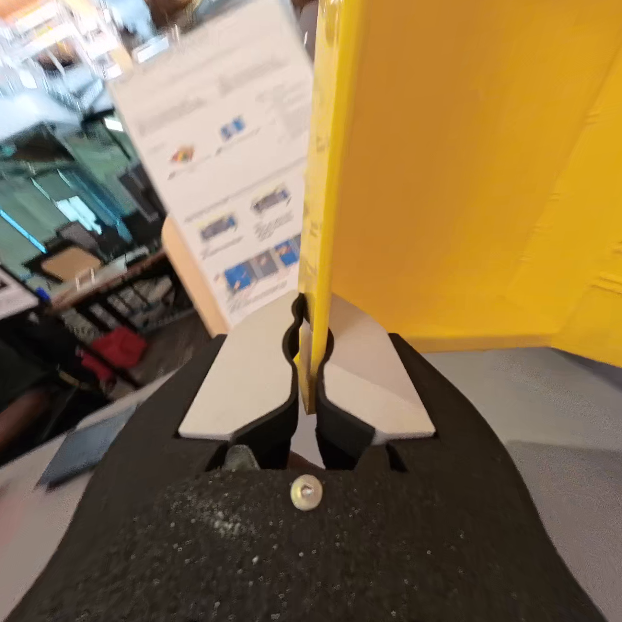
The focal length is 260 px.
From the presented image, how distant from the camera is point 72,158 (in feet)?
14.311

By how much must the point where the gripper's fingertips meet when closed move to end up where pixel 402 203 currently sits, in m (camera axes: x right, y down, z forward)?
(0.057, -0.056, 0.016)

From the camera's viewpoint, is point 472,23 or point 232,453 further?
point 472,23

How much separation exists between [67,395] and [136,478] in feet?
4.188

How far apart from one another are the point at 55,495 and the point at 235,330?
0.686 meters

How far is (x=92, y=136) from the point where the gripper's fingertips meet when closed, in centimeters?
556.9

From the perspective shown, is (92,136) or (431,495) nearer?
(431,495)

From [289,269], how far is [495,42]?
29.3 centimetres

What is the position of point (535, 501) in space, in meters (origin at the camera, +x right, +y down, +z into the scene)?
(0.205, 0.173, 0.238)

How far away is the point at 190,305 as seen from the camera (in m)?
2.706

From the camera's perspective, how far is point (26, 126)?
11.846ft

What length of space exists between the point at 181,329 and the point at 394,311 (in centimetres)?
260.0

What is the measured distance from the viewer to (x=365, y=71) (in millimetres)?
126

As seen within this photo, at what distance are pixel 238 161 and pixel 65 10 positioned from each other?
16.640ft

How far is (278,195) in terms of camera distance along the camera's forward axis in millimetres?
381

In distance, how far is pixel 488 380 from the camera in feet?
1.095

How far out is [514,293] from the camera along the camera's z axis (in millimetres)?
201

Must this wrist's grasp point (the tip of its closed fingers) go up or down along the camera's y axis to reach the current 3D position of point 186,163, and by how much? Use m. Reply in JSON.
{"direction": "up", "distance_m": 0.205}

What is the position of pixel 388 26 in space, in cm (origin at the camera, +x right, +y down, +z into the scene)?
(3.6, -13.3, 12.2)

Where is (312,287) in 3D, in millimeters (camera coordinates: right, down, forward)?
(0, -8, 95)

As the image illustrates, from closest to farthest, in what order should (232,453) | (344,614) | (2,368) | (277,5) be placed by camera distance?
(344,614), (232,453), (277,5), (2,368)

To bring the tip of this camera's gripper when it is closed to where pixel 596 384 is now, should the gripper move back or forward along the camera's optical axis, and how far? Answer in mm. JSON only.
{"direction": "forward", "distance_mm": 143}

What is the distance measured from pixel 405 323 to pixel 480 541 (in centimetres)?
13.1

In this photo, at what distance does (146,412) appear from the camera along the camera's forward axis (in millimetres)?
68

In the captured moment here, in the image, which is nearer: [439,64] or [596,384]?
[439,64]

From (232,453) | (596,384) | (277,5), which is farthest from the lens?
(277,5)

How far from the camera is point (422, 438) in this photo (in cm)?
6.2
